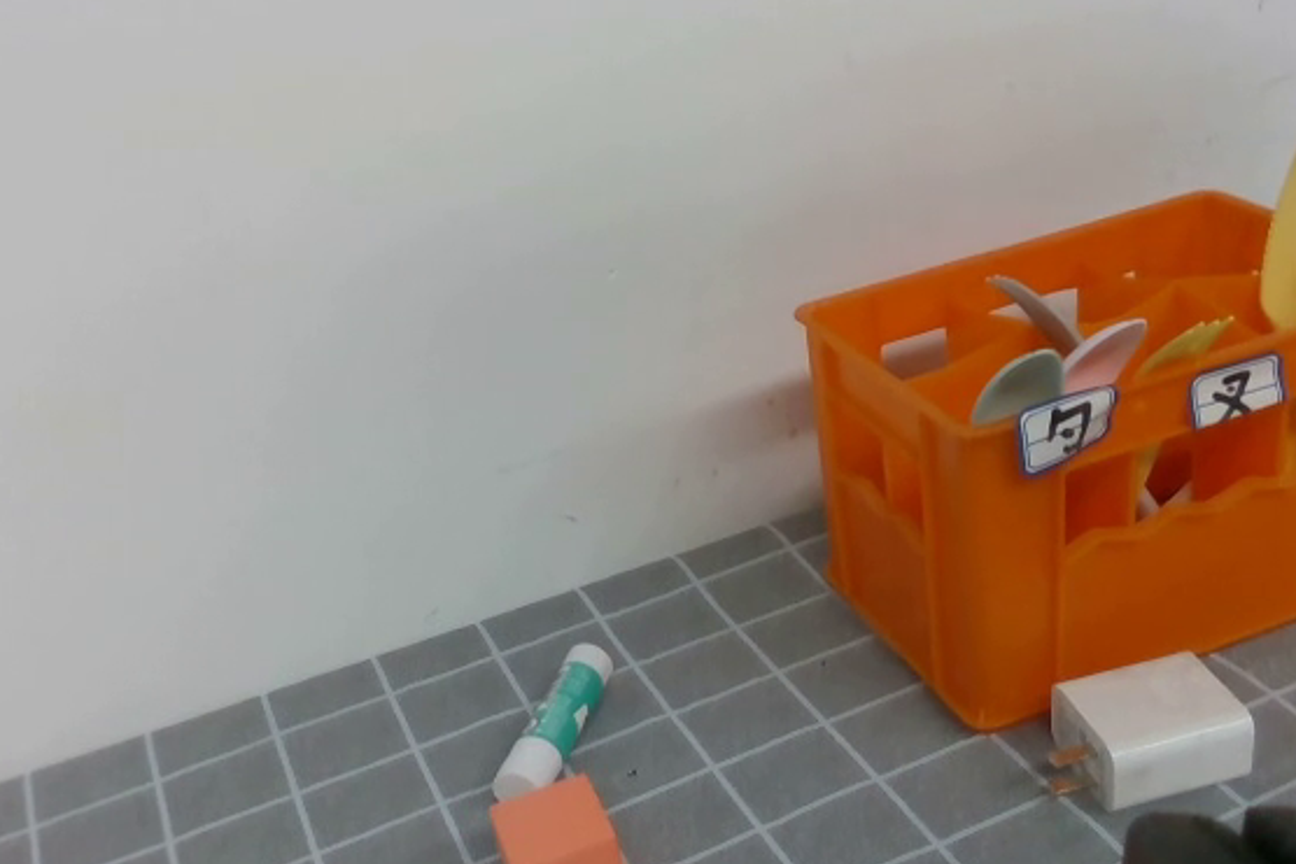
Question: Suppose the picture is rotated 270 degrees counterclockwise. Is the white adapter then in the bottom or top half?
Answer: bottom

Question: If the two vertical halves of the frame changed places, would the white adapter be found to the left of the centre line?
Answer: yes

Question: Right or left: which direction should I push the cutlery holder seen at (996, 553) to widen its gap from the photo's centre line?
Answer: right

